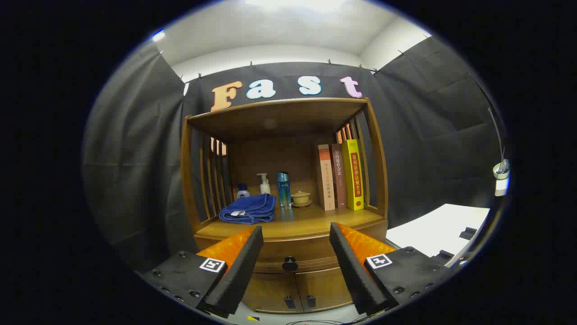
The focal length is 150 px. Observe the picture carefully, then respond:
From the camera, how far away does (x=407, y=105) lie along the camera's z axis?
97.7 centimetres

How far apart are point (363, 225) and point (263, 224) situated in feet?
0.962

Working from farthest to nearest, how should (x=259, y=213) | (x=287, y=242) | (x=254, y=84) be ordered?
(x=254, y=84) → (x=259, y=213) → (x=287, y=242)

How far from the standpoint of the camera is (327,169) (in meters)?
0.531

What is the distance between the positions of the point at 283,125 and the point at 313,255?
1.687 feet

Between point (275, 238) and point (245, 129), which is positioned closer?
point (275, 238)

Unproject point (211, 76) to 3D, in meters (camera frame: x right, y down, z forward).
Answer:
(-0.804, -1.038, 1.010)

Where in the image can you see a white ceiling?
(279,26)

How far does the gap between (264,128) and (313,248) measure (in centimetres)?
51.0

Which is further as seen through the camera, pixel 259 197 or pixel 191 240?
pixel 191 240

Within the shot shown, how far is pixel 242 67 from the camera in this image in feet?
3.460

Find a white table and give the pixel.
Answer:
[432, 228]

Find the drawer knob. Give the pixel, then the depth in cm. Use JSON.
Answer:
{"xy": [290, 263], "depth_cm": 28.9}

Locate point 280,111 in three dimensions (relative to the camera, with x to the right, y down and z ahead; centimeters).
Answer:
(-3.8, -20.1, 42.1)

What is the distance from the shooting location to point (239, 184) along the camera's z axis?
65.4cm

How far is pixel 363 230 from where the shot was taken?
325 mm

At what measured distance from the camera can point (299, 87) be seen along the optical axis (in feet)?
3.478

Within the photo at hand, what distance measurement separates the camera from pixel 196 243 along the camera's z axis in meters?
0.309

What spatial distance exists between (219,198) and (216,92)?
1089 mm

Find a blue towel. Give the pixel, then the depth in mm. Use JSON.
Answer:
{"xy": [249, 209], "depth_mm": 457}

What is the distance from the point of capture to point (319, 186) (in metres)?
0.622
